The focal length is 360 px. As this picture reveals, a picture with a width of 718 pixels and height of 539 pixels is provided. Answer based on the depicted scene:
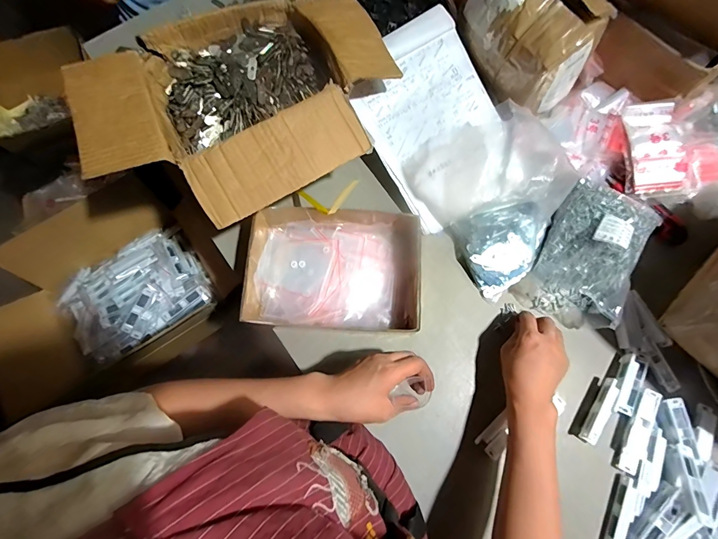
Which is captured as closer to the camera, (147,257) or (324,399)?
(324,399)

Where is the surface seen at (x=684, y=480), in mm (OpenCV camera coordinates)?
(425, 276, 468)

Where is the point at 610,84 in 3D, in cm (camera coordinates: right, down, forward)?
(44.2, -32.5, 63.0)

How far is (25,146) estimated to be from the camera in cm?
89.7

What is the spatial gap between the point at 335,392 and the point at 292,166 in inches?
11.31

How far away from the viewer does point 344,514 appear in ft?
1.01

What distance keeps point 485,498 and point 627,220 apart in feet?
1.47

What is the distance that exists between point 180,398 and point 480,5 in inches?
26.95

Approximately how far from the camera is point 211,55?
0.56m

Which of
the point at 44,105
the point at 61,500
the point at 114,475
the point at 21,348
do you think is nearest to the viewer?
the point at 61,500

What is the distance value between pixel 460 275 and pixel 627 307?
251 mm

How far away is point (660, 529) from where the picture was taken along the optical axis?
0.46 meters

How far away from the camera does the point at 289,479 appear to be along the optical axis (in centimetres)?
28.0

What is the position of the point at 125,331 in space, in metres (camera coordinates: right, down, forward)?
(-0.460, 0.122, 0.704)

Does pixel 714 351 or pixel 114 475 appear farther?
pixel 714 351

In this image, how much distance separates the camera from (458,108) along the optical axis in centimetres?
59.9

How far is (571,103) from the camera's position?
630mm

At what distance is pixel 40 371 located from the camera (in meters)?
0.72

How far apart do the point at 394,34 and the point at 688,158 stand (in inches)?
19.96

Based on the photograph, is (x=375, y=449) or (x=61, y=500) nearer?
(x=61, y=500)

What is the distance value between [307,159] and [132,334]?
51.5cm

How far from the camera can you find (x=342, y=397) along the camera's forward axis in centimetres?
41.8

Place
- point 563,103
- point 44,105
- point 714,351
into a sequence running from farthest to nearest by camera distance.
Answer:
point 44,105 → point 563,103 → point 714,351
